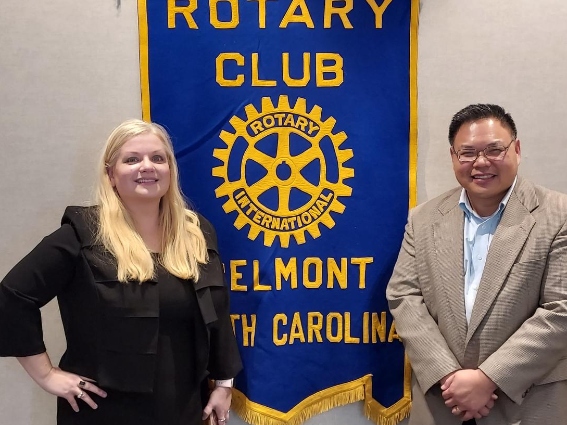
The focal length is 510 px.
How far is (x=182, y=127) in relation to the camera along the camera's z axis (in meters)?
1.96

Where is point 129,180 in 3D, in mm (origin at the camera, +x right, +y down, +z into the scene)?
(-477, -100, 1593)

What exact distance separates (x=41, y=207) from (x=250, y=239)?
0.82 meters

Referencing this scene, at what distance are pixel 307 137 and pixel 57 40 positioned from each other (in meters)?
1.01

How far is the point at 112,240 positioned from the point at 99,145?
0.58m

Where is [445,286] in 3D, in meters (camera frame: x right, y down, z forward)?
(0.52, 0.24, 1.63)

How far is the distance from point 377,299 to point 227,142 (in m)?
0.85

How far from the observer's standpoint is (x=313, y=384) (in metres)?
2.01

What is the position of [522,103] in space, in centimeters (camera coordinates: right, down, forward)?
(94, -43, 199)

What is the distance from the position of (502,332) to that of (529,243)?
288 mm

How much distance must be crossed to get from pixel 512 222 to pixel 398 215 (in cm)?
50

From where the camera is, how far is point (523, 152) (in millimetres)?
2010

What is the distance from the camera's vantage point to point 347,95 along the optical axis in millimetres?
1963

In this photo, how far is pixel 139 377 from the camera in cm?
155

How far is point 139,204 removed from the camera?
166cm

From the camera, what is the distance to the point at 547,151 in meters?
2.01

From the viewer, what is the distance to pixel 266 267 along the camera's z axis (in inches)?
78.4

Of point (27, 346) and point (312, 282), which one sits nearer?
point (27, 346)

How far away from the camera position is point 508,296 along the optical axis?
154cm

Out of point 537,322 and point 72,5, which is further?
point 72,5

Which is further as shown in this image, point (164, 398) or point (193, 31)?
point (193, 31)
